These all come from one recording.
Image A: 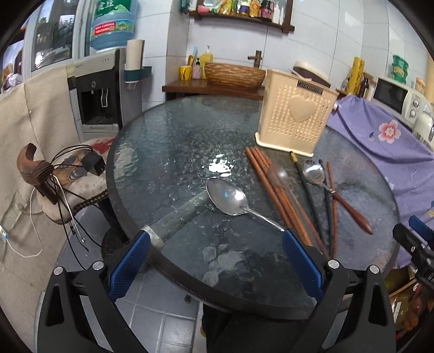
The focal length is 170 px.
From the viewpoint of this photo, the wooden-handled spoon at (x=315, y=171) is 24.9cm away.
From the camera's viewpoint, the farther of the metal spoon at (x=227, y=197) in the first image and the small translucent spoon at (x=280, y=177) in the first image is the small translucent spoon.
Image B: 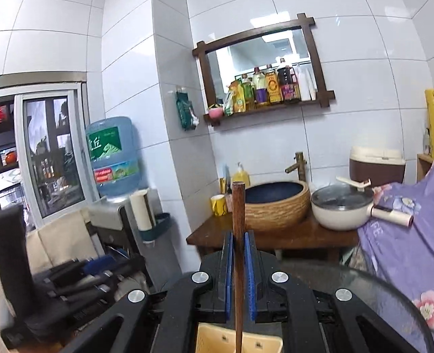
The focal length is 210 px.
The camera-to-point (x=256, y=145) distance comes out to 122.1cm.
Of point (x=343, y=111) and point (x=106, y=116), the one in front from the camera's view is point (x=343, y=111).
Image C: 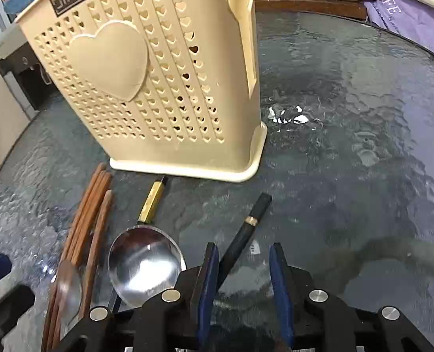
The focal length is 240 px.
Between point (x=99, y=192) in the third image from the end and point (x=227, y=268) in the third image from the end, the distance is 36.9cm.
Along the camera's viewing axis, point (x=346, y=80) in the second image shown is 88.9cm out.
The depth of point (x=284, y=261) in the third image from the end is 15.1cm.
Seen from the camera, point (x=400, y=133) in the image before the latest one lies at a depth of 80.8cm.
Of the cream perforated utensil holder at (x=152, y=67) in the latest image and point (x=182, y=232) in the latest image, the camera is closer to the cream perforated utensil holder at (x=152, y=67) in the latest image.
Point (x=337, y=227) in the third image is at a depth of 13.3cm.
